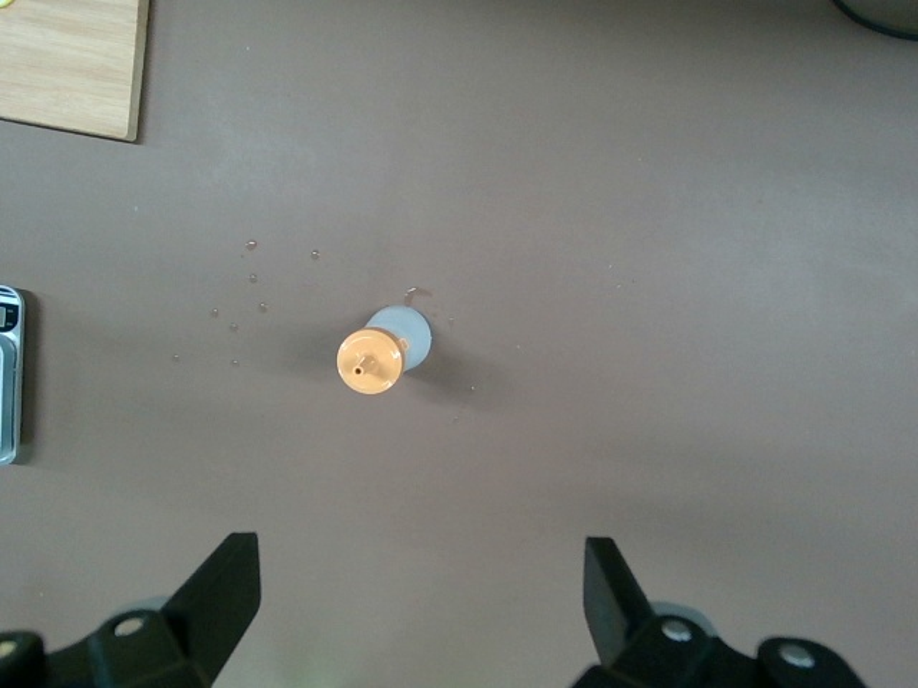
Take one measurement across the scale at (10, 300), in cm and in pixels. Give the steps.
True span: about 19.2 cm
Opposite edges: (12, 290), (12, 460)
Span in the image = 460 - 290 = 170 px
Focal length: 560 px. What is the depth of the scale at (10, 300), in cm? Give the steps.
Distance = focal length * true span / span in the image = 560 * 19.2 / 170 = 63.2 cm
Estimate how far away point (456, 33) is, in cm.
56.0
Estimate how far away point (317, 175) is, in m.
0.585
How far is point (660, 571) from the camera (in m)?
0.634
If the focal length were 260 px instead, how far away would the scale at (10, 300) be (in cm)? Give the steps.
Distance = focal length * true span / span in the image = 260 * 19.2 / 170 = 29.4 cm
